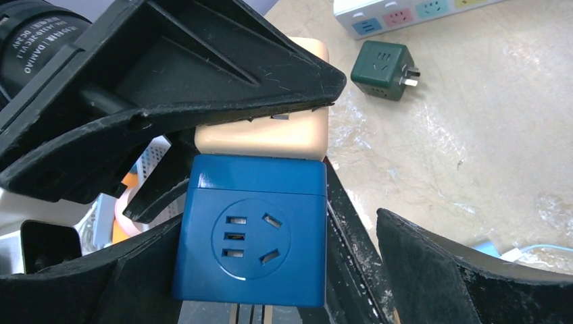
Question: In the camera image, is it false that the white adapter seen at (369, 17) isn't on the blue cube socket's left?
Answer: No.

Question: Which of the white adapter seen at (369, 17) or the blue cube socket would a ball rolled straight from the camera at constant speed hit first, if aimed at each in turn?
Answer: The blue cube socket.

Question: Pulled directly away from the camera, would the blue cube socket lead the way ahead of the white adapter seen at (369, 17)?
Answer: No.

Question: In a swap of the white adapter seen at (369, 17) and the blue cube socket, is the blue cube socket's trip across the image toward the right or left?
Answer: Right.

